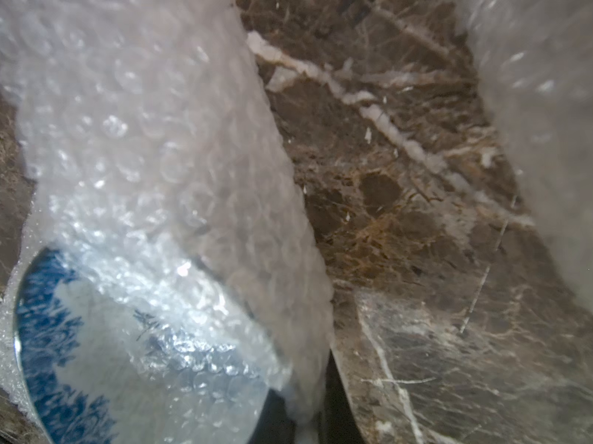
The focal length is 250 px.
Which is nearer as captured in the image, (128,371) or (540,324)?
(540,324)

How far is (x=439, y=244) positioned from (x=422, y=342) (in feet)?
0.147

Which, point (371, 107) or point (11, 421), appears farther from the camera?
point (11, 421)

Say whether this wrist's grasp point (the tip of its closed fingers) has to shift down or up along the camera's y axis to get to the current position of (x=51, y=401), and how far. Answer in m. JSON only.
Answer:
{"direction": "down", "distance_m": 0.017}

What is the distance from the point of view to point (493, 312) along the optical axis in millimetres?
100

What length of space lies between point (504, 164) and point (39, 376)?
0.192m

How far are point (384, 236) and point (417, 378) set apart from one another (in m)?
0.069

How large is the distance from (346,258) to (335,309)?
2.6 centimetres

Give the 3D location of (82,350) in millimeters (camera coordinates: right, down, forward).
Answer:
(-90, 51, 109)

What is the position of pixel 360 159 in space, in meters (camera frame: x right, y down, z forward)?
(0.027, -0.024, 0.101)

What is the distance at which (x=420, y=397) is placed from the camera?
0.120 m

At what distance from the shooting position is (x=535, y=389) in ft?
0.337

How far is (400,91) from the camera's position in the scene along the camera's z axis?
0.091 metres

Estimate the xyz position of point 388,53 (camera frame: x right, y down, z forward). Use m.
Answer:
(0.034, -0.057, 0.089)

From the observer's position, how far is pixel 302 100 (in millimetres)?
102

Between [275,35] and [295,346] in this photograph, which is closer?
[295,346]

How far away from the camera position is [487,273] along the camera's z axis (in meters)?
0.097

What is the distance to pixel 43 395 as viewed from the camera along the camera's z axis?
0.339 feet

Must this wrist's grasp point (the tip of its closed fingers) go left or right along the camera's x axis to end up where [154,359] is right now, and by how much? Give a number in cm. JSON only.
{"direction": "left", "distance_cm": 7.0}

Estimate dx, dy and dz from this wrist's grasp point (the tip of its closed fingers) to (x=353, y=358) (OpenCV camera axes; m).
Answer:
(0.025, 0.015, 0.030)

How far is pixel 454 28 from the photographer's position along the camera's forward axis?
0.082 metres

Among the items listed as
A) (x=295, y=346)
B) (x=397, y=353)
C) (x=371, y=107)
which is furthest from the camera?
(x=397, y=353)

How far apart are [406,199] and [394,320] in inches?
2.11

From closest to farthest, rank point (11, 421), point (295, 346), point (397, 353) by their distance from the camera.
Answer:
point (295, 346) → point (397, 353) → point (11, 421)

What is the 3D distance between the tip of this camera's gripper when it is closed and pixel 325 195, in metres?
0.063

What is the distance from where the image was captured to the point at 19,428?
0.862 ft

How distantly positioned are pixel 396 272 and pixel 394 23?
9.0 cm
